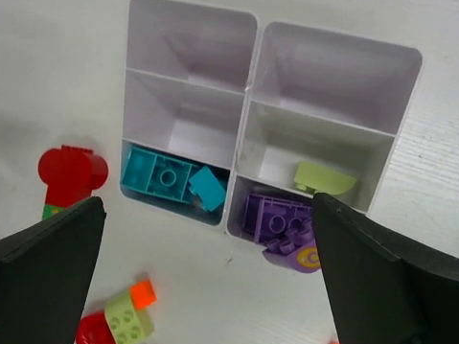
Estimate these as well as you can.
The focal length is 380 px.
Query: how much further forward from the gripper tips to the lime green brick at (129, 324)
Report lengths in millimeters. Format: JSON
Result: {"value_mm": 24}
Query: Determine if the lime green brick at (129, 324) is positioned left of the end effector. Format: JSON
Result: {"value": true}
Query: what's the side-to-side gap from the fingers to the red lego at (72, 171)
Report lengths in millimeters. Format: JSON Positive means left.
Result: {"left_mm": 140}
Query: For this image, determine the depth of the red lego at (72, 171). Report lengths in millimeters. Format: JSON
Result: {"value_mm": 373}
